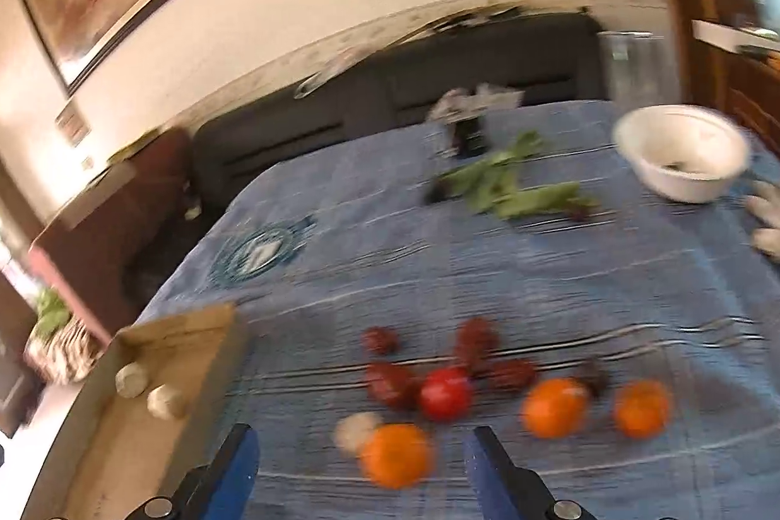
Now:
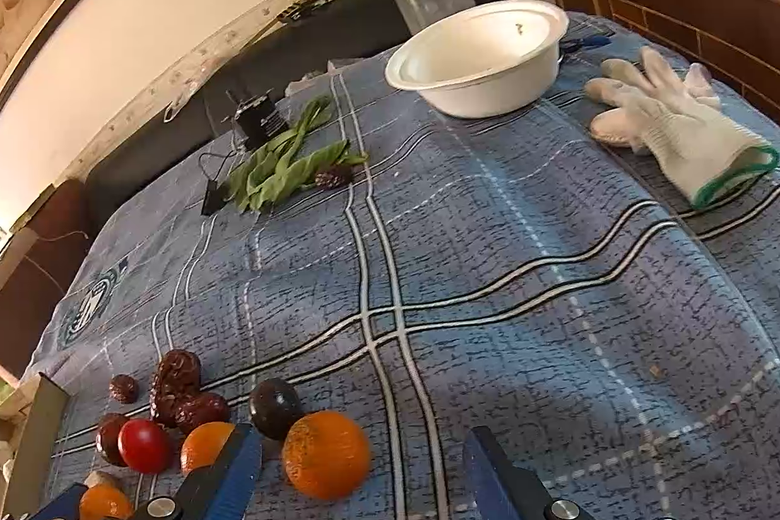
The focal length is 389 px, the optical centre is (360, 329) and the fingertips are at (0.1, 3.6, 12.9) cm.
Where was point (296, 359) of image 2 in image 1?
[589, 345]
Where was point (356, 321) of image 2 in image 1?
[641, 328]
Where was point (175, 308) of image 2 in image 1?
[445, 280]
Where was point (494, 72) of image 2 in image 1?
[707, 179]
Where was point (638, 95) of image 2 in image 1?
out of view
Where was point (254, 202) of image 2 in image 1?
[498, 210]
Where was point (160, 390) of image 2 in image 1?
[467, 351]
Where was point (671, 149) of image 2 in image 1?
out of view
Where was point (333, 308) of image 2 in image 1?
[624, 315]
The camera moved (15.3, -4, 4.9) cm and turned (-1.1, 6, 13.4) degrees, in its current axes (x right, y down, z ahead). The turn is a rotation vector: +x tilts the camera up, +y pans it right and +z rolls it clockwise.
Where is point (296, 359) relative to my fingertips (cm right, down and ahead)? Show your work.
Match in image 1: (589, 345)
Lens distortion: too large to triangulate
Estimated depth ≈ 18.5 cm
Right of the camera = (x − centre x) × depth / focal length = (296 − 360) × 18.5 / 389 = -3.0 cm
Down from the camera = (y − centre y) × depth / focal length = (359 − 329) × 18.5 / 389 = 1.4 cm
From the fingertips = (right, down, depth) − fingertips = (-3.0, 1.4, 18.5) − (0.1, 3.6, 12.9) = (-3.1, -2.2, 5.6) cm
Between the fingers? no
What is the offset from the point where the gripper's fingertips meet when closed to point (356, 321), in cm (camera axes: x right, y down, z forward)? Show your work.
Match in image 1: (641, 328)
Lens distortion: too large to triangulate
Estimated depth ≈ 16.9 cm
Right of the camera = (x − centre x) × depth / focal length = (356 − 360) × 16.9 / 389 = -0.2 cm
Down from the camera = (y − centre y) × depth / focal length = (321 − 329) × 16.9 / 389 = -0.3 cm
From the fingertips = (right, down, depth) − fingertips = (-0.2, -0.3, 16.9) − (0.1, 3.6, 12.9) = (-0.3, -3.9, 4.0) cm
Between the fingers? no
